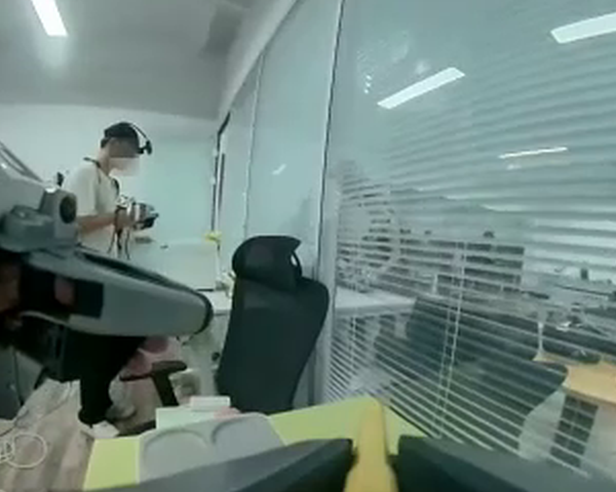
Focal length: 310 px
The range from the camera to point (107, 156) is 1.630 metres.
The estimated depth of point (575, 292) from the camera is 0.309 metres.
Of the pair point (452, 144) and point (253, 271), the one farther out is point (253, 271).
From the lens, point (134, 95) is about 3.189 metres away.
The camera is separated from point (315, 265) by 1.001 metres.
